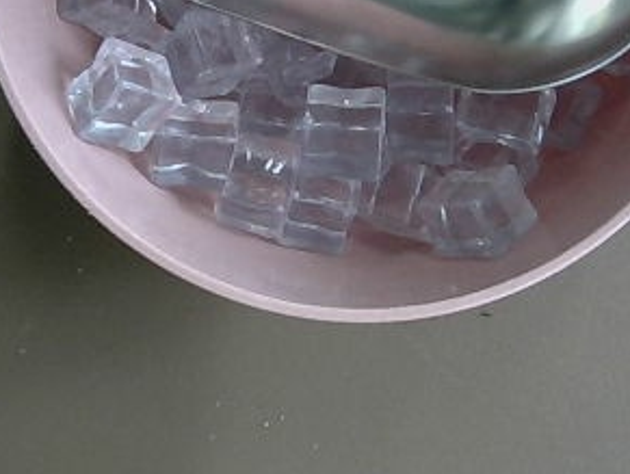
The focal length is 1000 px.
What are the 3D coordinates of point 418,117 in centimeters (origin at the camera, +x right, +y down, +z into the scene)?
(3.0, -3.4, 28.9)

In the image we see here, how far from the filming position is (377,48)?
27.0 centimetres

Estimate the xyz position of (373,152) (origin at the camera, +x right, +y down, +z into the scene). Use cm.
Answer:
(1.7, -2.5, 29.2)

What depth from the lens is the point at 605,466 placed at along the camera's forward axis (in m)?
0.352

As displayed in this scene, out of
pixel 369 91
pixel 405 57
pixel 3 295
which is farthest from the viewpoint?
pixel 3 295

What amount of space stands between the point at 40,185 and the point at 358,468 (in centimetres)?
14.9

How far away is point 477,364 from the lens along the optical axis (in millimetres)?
351

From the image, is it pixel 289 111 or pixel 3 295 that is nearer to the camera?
pixel 289 111

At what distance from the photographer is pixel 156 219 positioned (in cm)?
27.5

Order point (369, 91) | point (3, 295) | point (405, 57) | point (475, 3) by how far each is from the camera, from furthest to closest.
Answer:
point (3, 295) > point (369, 91) > point (405, 57) > point (475, 3)

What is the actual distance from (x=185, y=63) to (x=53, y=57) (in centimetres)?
3.7

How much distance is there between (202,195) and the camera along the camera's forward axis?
0.301m

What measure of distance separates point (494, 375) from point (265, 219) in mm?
107

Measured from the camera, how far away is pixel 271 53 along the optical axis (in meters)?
0.290

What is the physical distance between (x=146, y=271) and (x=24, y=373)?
2.18 inches

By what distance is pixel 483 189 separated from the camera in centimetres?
28.3

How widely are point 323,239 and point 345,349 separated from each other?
2.47 inches

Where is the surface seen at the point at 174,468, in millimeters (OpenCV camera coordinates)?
(-49, 81, 350)

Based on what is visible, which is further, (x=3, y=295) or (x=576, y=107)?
(x=3, y=295)

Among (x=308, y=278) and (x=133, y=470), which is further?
(x=133, y=470)

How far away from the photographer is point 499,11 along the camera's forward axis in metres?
0.248

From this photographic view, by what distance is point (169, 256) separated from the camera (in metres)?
0.254

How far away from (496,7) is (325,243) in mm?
90
